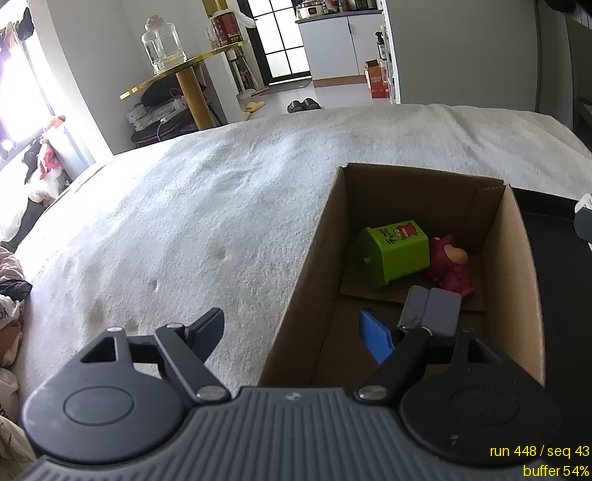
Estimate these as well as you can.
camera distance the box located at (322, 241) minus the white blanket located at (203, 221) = -20.7 centimetres
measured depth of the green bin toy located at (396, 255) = 19.5 centimetres
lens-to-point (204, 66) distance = 131.5 centimetres
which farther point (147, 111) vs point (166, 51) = point (147, 111)
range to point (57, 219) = 65.2 centimetres
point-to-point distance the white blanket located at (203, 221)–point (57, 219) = 69.0 centimetres
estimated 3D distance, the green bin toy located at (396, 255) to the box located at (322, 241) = 6.2 centimetres
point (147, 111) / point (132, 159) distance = 80.2 centimetres
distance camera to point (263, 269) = 28.6 centimetres
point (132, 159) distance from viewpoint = 77.5 centimetres
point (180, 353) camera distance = 7.6 centimetres
